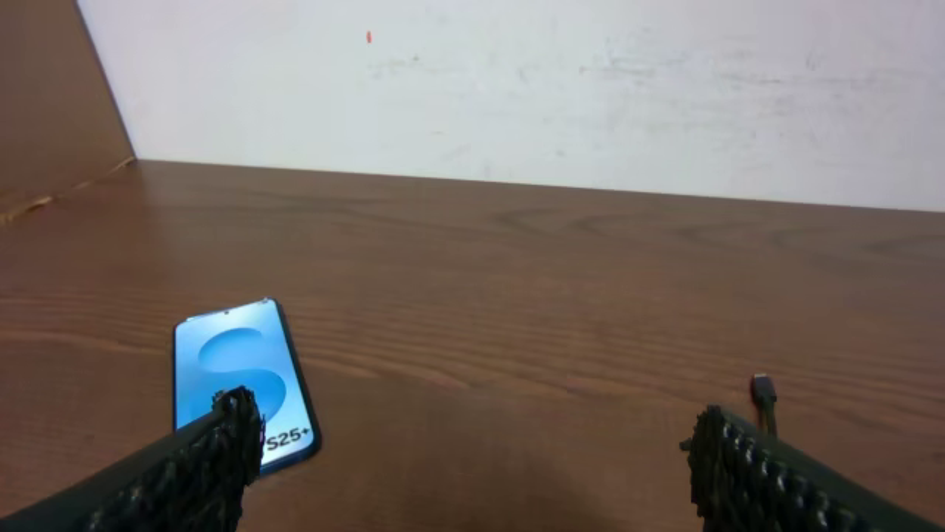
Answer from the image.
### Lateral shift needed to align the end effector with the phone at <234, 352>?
Probably 17.0 cm left.

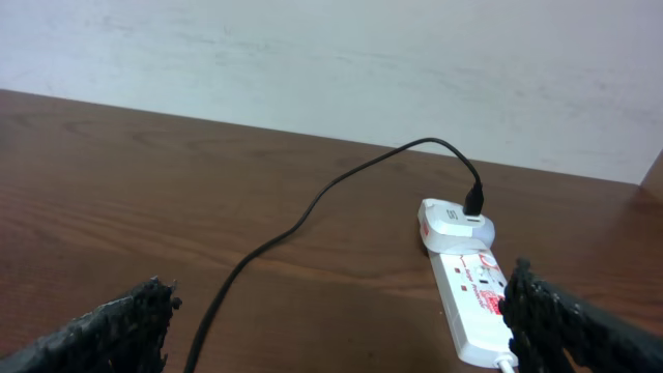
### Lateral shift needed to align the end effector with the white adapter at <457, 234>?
Probably 12.4 cm right.

